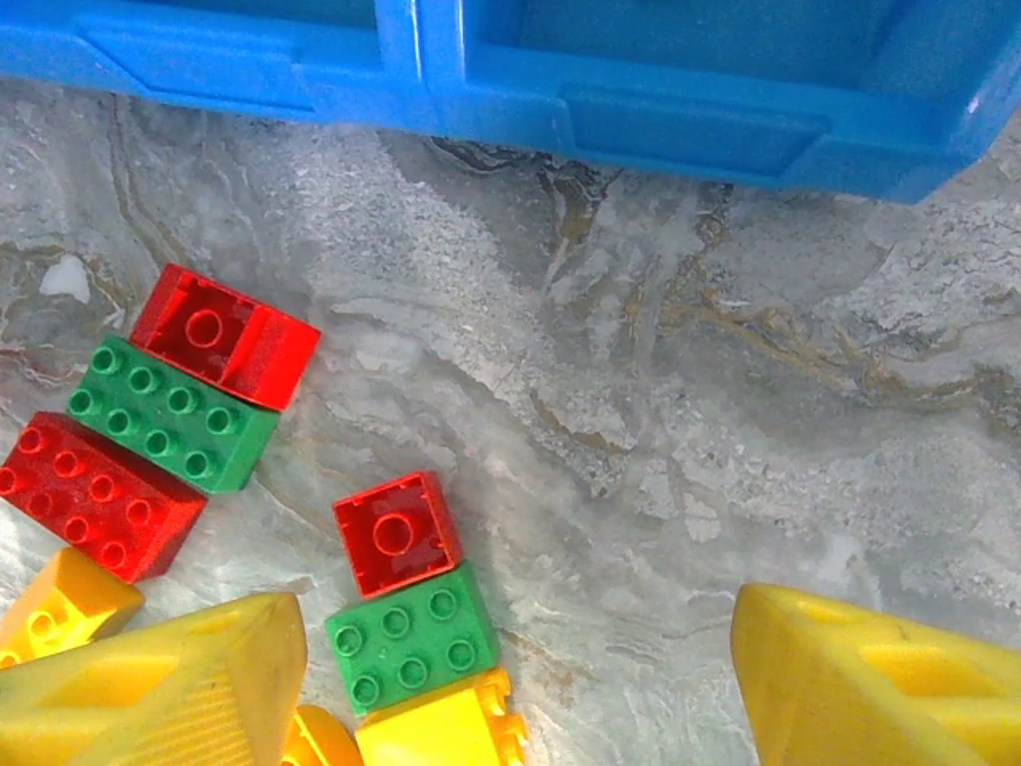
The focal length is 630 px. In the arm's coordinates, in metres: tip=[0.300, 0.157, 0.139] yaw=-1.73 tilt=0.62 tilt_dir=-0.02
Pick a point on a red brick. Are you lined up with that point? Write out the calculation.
Red brick: pixel (394, 535)
Going straight down, the gripper lands at: (553, 546)
Error right in the picture ≈ -0.049 m
Error up in the picture ≈ 0.005 m
Picture right, in the arm's axes = (cos(yaw), sin(yaw)) = (cos(-1.73), sin(-1.73)) = (-0.159, -0.987)
Picture up, in the arm's axes = (-sin(yaw), cos(yaw)) = (0.987, -0.159)
Move = error right × picture right + error up × picture up = -0.049 × (-0.159, -0.987) + 0.005 × (0.987, -0.159) = (0.013, 0.048) m
New position = tip + move = (0.300, 0.157) + (0.013, 0.048) = (0.313, 0.205) m
Distance to move = √(0.013² + 0.048²) = 0.050 m
Lined up (within 0.02 m)? 0.050 ≥ 0.02, so no
